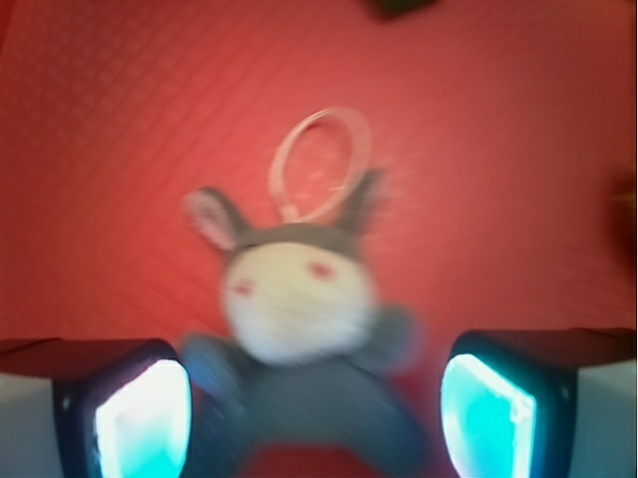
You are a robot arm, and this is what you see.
Prompt: Quick one: depth of the point at (x=441, y=340)?
Response: Along the camera's viewing axis, the point at (x=441, y=340) is 10.3 centimeters out.

Prompt: Please determine how far apart the point at (x=441, y=340) and the point at (x=51, y=174) are.
Response: The 3D distance between the point at (x=441, y=340) and the point at (x=51, y=174) comes to 15.0 centimeters.

Prompt: Checking: how far is the point at (x=51, y=174) from my camera right now?
Response: In this image, the depth of the point at (x=51, y=174) is roughly 11.7 centimeters.

Prompt: What distance is the point at (x=393, y=290) from the camera at?
Response: The point at (x=393, y=290) lies at roughly 10.6 centimeters from the camera.

Prompt: Say the depth of the point at (x=461, y=87).
Response: Relative to the camera, the point at (x=461, y=87) sits at a depth of 11.8 centimeters.

Prompt: From where this photo was taken, how far away is the point at (x=159, y=116)?
Response: The z-distance from the camera to the point at (x=159, y=116) is 11.9 centimeters.

Prompt: At what distance from the camera does the point at (x=444, y=247) appear?
Response: The camera is separated from the point at (x=444, y=247) by 10.8 centimeters.

